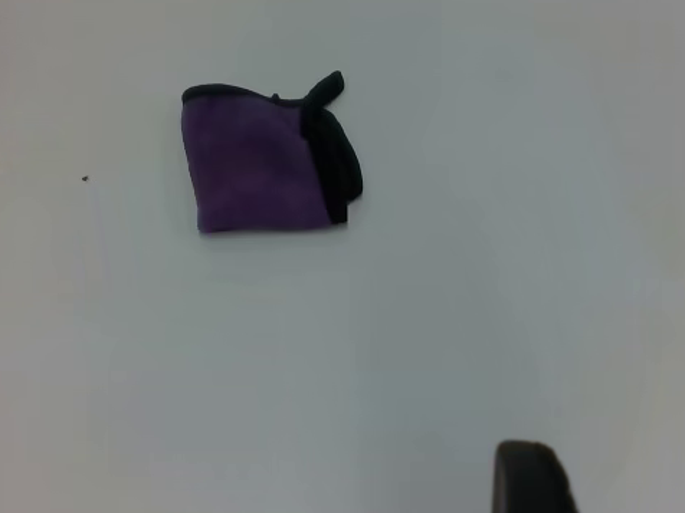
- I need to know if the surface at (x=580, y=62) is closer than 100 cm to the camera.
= yep
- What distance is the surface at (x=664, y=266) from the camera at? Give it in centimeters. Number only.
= 54.4
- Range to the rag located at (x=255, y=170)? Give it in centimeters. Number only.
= 56.7
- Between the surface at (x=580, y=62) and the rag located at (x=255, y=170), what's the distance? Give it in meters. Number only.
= 0.252
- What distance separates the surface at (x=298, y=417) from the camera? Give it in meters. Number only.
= 0.493
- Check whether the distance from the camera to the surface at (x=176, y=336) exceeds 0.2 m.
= yep
